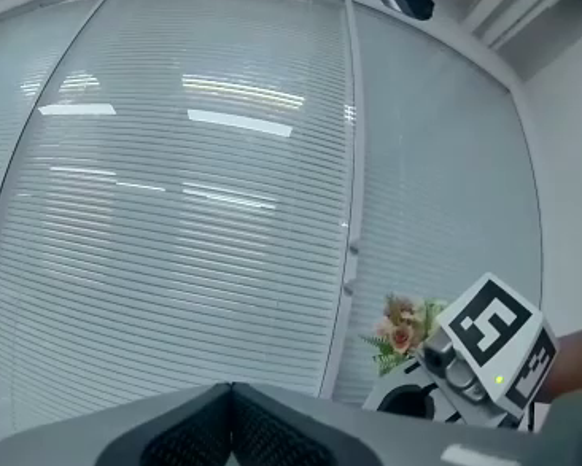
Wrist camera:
Point (320,156) is how far from point (218,169)?
A: 45 centimetres B: 67 centimetres C: 30 centimetres D: 100 centimetres
C
Compared with point (396,185), is point (65,279) farther from the camera?
A: No B: Yes
A
which of point (218,169) and point (417,193) does the camera see from farther away
A: point (417,193) B: point (218,169)
A
How far is point (320,156) from me, looking through this camera?
A: 72 centimetres B: 102 centimetres
A
Which of point (267,158) or point (323,61) is the shorter distance from the camera?
A: point (267,158) B: point (323,61)
A
how far between point (65,279) and point (396,185)
A: 102 centimetres B: 51 centimetres
A
